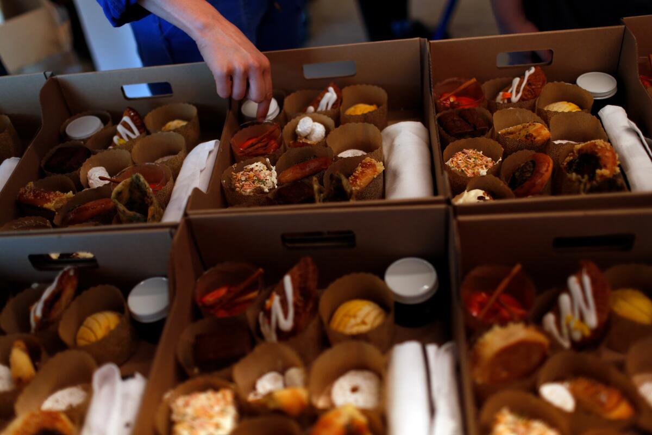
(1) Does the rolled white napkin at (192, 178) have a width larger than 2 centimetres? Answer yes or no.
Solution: yes
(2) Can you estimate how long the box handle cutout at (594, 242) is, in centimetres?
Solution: 7.6 centimetres
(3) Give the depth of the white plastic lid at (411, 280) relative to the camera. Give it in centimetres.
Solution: 74.2 centimetres
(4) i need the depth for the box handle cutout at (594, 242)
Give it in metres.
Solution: 0.744 metres
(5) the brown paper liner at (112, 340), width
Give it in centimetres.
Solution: 6.6 centimetres
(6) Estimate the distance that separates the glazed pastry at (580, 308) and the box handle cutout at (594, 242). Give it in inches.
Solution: 3.8 inches
